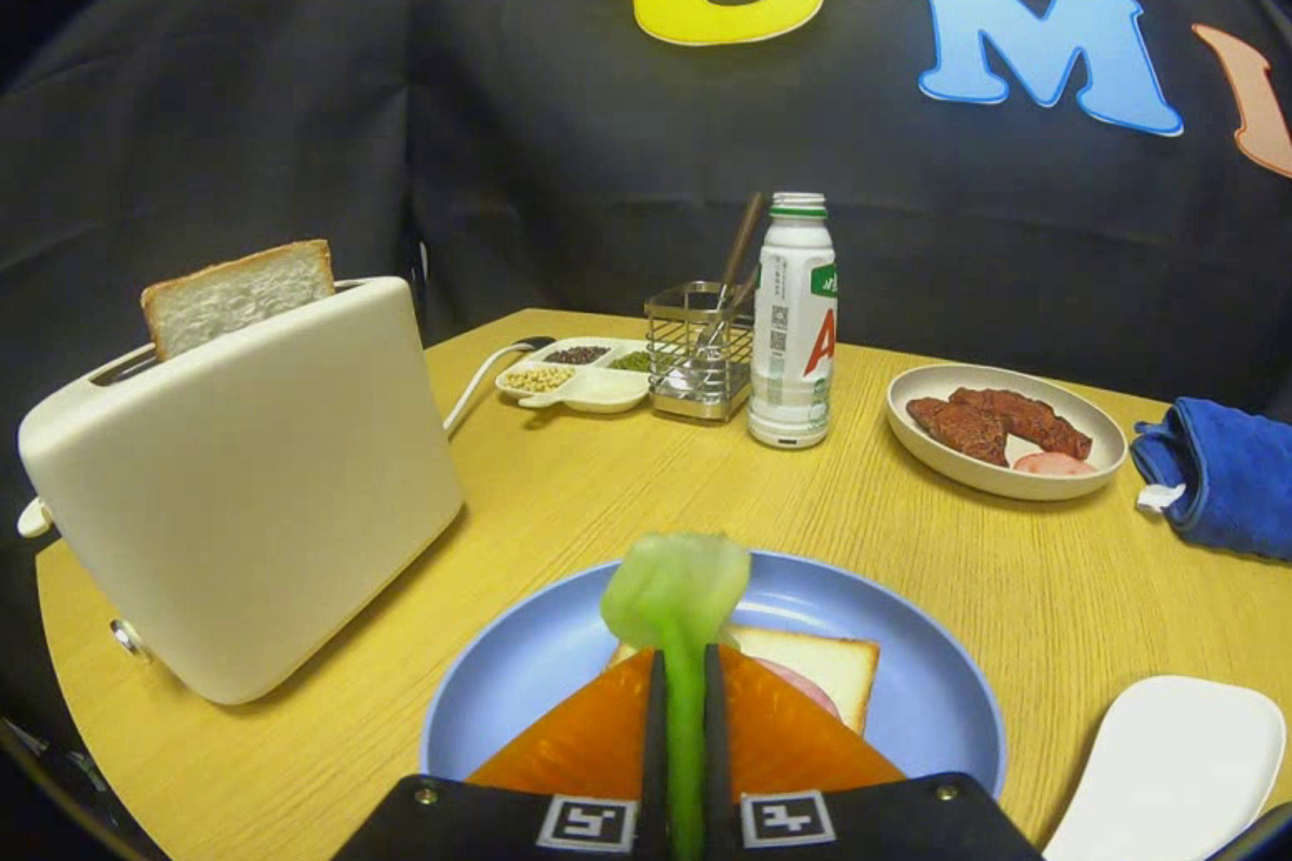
Query: Quick check: width of the bottle located at (795, 270)?
Result: 56 mm
Query: The small divided dish located at (603, 390) — depth?
Result: 481 mm
Query: Of the two, the blue plate located at (543, 648) and the bottle located at (795, 270), which one is farther back?
Result: the bottle
